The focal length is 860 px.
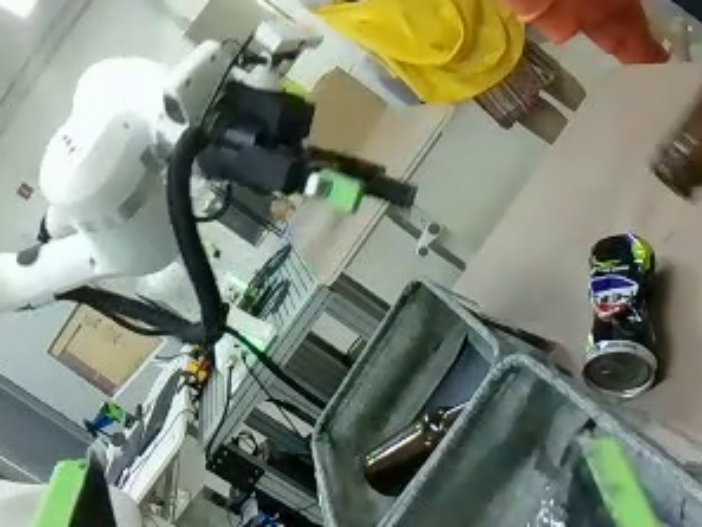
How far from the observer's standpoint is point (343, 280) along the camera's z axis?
2.319 m

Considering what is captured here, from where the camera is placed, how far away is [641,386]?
60.1cm

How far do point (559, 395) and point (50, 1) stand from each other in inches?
178.79

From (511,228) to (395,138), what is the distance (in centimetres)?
156.9

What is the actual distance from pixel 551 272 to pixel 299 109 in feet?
1.039

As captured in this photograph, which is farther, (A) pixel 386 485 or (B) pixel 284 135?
(A) pixel 386 485

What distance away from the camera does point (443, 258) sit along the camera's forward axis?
2.312m

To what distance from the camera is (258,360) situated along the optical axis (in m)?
2.207

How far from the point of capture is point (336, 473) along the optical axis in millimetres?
826

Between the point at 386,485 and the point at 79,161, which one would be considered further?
the point at 386,485

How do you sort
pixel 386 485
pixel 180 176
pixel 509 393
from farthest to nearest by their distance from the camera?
pixel 386 485 > pixel 180 176 > pixel 509 393

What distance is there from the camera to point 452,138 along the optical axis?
227.6 centimetres

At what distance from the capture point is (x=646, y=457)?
0.401 m

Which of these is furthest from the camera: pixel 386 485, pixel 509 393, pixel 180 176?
pixel 386 485

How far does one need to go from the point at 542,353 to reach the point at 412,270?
156.9cm

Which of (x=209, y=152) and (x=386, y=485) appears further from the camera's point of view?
(x=386, y=485)

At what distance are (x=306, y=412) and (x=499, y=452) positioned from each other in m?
1.752

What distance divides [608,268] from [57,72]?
4818 millimetres

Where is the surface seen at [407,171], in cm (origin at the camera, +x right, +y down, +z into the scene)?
(15.1, -24.3, 226.3)

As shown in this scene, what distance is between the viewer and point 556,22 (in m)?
1.192

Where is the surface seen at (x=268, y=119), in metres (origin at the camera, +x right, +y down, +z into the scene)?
(-0.067, -0.116, 0.687)

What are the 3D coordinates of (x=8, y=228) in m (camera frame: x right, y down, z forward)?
(-2.119, -0.213, 5.041)

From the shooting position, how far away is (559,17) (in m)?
1.188
